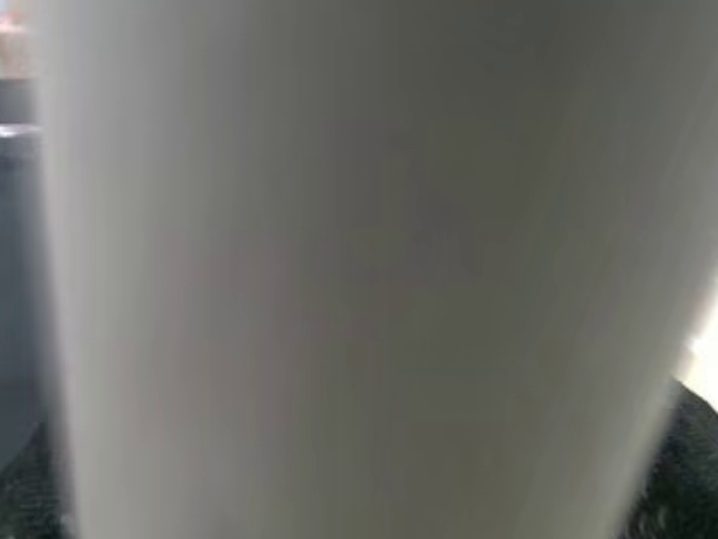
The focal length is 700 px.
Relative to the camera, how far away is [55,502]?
0.06m

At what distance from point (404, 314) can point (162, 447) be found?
0.03 m

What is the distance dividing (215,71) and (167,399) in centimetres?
2.8

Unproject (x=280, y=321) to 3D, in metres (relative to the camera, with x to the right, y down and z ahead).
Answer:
(-0.006, 0.004, 0.054)

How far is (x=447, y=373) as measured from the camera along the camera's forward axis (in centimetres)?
5.6

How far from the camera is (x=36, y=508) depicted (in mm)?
61

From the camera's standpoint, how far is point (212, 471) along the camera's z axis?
60 millimetres

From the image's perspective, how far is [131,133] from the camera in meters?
0.05

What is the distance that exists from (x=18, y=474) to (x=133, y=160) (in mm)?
35

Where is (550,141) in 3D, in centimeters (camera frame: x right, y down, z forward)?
(1.3, -0.9, 5.1)

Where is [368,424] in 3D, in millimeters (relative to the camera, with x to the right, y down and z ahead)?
(1, 13, 58)

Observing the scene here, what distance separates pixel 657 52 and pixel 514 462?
0.04 meters

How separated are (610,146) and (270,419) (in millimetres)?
34

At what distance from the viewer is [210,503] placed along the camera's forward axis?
0.199 ft

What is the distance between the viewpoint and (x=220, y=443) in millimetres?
59

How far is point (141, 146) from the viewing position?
0.05m

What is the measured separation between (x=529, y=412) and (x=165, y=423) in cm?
3.1

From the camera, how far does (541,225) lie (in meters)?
0.05
